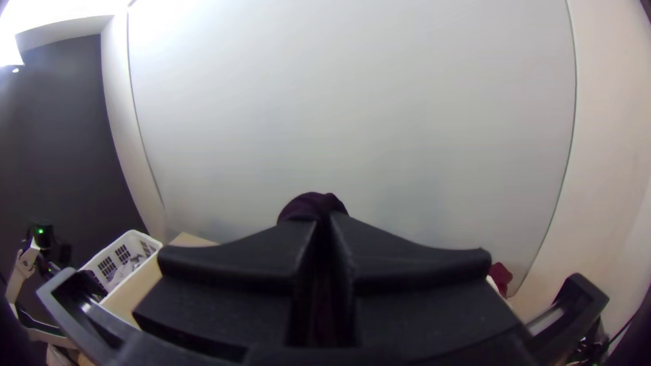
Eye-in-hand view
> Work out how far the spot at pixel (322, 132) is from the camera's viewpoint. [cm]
about 66.7 cm
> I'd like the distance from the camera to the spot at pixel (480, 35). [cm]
about 44.6 cm
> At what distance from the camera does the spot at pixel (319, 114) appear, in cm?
about 65.3 cm
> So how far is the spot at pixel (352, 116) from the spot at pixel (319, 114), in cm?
about 9.5 cm
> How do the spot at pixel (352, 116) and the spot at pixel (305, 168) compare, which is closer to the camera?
the spot at pixel (352, 116)
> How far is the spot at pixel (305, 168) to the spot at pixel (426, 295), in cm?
about 69.2 cm
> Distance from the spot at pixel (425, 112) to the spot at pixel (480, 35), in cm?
about 27.1 cm
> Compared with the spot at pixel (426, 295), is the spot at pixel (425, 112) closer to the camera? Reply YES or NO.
NO
